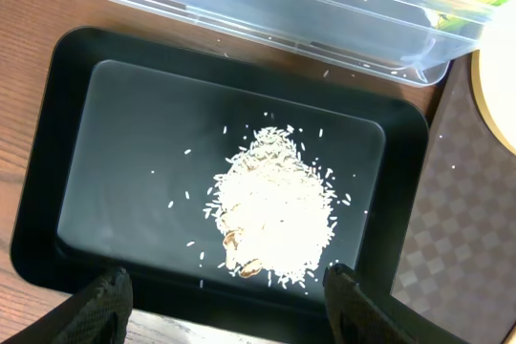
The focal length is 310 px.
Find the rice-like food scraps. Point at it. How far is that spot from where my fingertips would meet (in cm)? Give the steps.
Where the fingertips would meet: at (221, 282), depth ≈ 9.5 cm
Rice-like food scraps: at (275, 204), depth ≈ 25.3 cm
Ahead = object depth - fingertip depth = 25.3 - 9.5 = 15.8 cm
Right of the fingertips ≈ 4.2 cm
Down from the fingertips ≈ -0.7 cm
Total distance = √(ahead² + right² + down²) = √(15.8² + 4.2² + (-0.7)²) = 16.4 cm
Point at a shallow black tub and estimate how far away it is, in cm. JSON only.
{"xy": [128, 143], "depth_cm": 25.3}
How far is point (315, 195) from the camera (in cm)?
25.4
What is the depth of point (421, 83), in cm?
25.1
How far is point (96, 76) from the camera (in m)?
0.252
